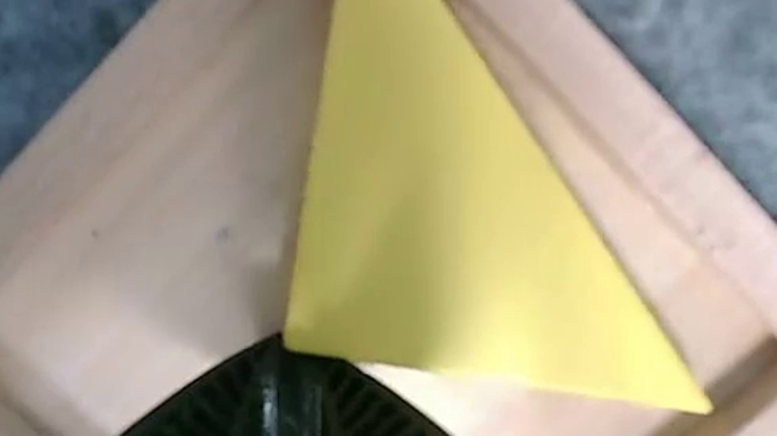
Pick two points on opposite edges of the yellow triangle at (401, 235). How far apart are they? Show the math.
True size ~ 4.6 cm
Endpoints: (287, 312), (538, 145)
Apparent size = sqrt((538 - 287)**2 + (312 - 145)**2) = 301 px
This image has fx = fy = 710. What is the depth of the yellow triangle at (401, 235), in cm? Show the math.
Depth = focal length * true size / apparent size = 710 * 4.6 / 301 = 10.9 cm
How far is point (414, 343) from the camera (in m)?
0.11
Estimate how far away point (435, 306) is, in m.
0.11
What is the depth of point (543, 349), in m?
0.11
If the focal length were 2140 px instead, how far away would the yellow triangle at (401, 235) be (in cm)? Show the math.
Depth = focal length * true size / apparent size = 2140 * 4.6 / 301 = 32.7 cm
